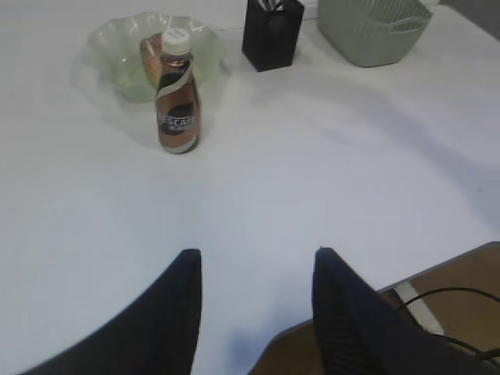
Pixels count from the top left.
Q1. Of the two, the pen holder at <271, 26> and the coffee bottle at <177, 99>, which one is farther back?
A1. the pen holder

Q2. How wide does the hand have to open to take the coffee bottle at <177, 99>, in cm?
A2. 5 centimeters

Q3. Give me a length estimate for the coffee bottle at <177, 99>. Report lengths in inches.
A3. 6 inches

